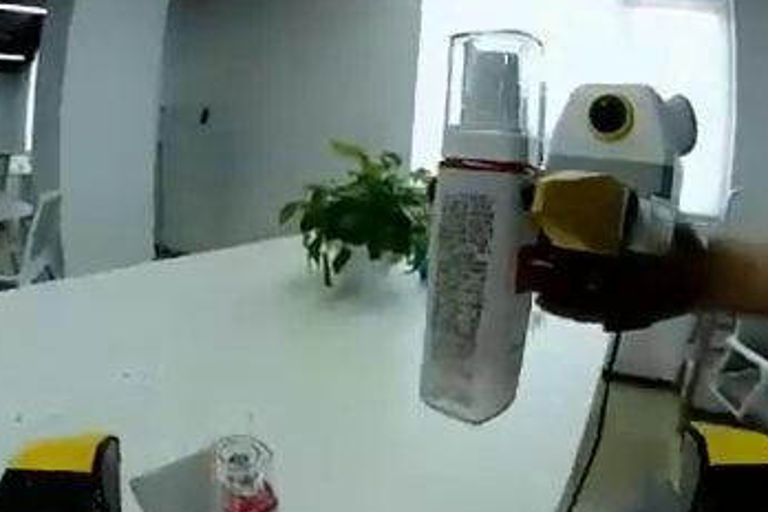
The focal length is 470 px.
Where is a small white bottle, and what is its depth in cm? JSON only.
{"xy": [482, 228], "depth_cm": 13.6}
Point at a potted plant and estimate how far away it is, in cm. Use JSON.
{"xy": [369, 217], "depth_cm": 105.4}
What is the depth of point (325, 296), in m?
1.08
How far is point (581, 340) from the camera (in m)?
0.90
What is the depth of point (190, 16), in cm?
345.7
